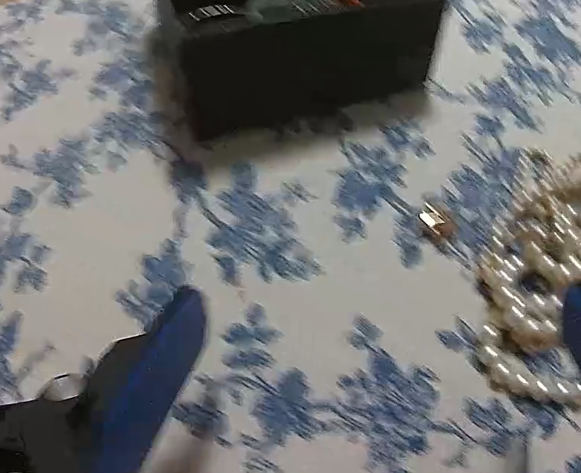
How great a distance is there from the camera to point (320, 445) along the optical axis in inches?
5.37

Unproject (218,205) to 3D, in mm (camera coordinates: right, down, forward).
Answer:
(-29, -12, 191)

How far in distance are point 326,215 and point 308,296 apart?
0.037m

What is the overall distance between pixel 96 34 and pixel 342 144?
7.28 inches

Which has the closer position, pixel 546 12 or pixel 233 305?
pixel 233 305

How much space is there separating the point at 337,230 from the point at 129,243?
0.083 metres

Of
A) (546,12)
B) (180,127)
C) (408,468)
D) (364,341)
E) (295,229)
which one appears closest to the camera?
(408,468)

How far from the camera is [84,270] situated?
6.77 inches

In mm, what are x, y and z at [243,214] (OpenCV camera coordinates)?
(-19, -9, 188)

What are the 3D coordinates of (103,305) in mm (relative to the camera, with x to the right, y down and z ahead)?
(-70, 27, 164)

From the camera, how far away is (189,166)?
0.202 m

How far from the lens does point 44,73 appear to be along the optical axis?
0.247 metres

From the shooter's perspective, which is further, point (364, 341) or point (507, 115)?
point (507, 115)

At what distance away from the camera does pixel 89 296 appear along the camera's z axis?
16.6cm

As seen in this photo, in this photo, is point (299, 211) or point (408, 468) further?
point (299, 211)

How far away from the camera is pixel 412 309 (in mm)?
162

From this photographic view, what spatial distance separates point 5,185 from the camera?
7.72 inches

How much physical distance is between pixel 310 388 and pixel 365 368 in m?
0.019

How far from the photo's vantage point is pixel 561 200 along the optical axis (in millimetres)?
185

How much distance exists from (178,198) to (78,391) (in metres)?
0.122

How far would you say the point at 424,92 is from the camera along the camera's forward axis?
0.767ft

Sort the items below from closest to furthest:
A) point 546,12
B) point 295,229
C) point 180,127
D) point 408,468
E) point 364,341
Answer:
point 408,468 < point 364,341 < point 295,229 < point 180,127 < point 546,12

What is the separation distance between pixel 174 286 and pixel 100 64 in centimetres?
15.6
